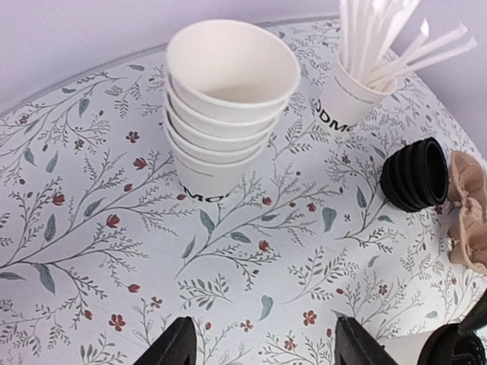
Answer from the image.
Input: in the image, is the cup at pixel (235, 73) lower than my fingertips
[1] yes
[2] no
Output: [2] no
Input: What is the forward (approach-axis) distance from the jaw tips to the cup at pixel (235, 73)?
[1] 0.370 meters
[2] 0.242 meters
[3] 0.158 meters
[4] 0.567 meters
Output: [3] 0.158 meters
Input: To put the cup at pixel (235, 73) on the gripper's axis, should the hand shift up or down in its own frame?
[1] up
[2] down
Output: [1] up
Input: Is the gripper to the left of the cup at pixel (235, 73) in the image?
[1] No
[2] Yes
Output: [1] No
